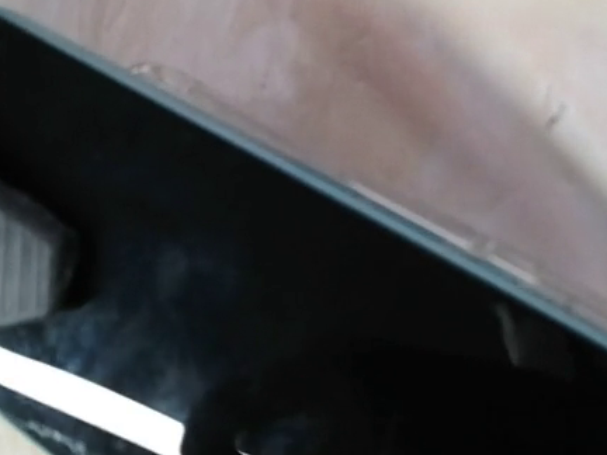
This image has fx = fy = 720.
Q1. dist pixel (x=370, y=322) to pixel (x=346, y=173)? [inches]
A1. 2.1 in.

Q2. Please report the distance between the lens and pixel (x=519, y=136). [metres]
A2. 0.121 m.

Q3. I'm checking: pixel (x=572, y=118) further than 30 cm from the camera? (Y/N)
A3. N.

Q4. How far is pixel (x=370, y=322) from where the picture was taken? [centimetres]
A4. 10.3 cm.

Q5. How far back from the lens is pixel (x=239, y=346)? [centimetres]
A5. 11.2 cm.

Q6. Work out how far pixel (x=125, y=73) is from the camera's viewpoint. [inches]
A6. 4.7 in.

